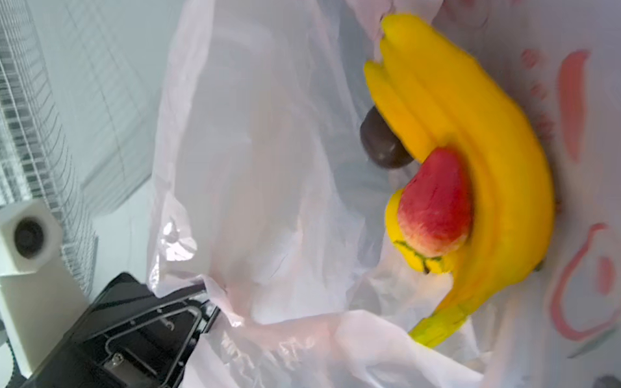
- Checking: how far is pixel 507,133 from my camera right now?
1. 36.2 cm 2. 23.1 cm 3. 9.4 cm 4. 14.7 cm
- 2.
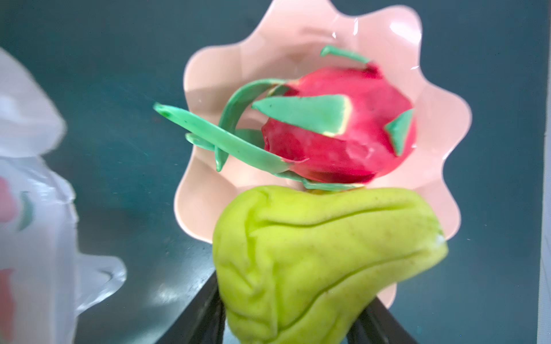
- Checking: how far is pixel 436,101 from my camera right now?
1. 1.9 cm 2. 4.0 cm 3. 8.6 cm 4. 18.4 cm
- 4.
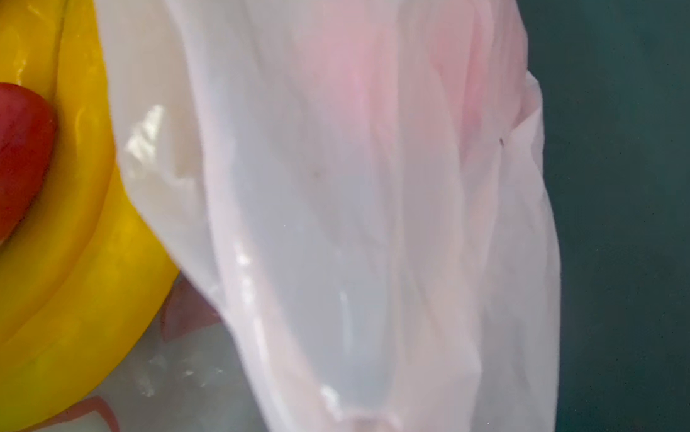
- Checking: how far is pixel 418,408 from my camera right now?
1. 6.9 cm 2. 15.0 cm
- 1.
